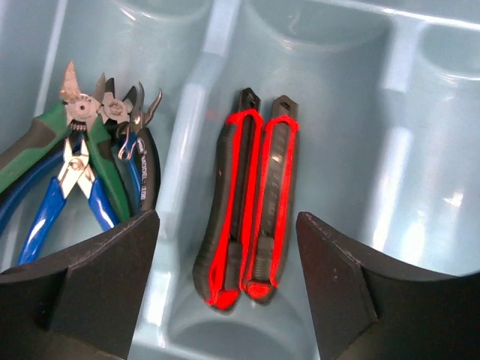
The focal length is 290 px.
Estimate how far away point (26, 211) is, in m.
0.211
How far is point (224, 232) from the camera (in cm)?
19.6
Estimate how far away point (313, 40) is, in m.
0.224
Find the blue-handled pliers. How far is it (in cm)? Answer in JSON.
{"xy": [76, 172], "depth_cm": 20.7}
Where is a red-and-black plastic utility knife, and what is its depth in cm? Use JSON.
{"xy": [223, 249], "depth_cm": 19.6}
